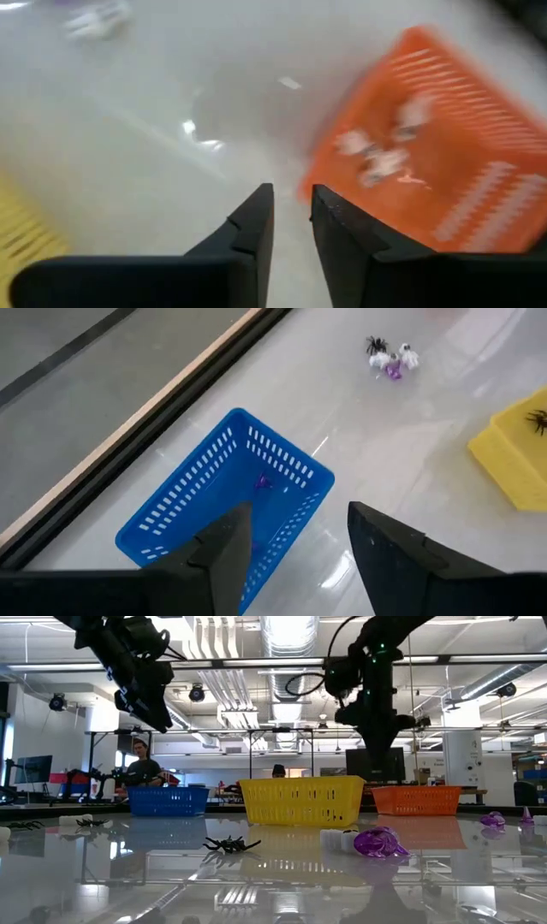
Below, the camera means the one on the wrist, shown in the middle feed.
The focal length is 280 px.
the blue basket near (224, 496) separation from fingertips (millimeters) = 185
